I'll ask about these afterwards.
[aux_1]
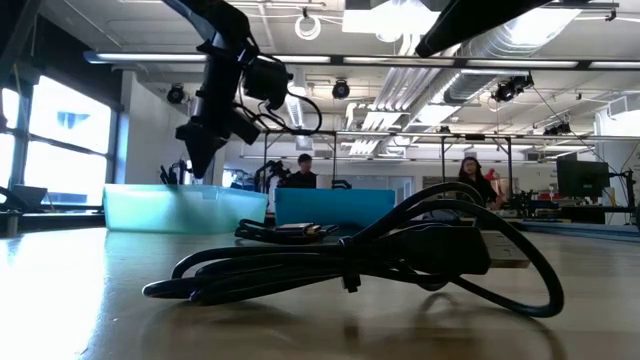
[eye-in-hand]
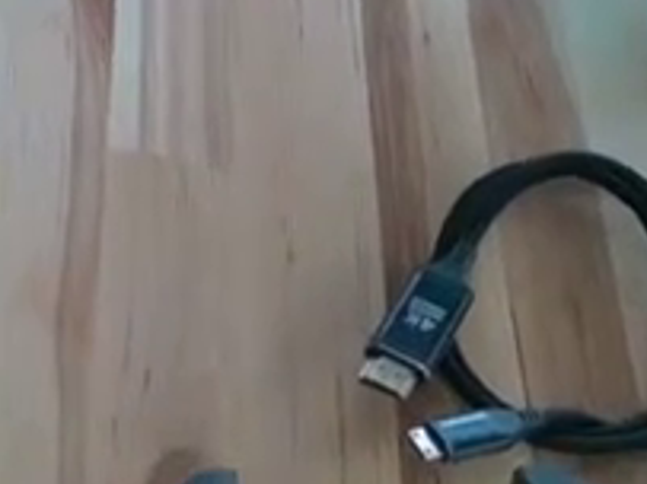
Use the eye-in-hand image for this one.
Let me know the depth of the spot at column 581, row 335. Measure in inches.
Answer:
13
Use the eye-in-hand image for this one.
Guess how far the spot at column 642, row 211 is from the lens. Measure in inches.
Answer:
15
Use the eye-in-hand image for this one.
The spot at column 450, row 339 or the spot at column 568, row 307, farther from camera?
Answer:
spot at column 568, row 307
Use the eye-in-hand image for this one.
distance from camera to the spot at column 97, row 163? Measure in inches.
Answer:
12
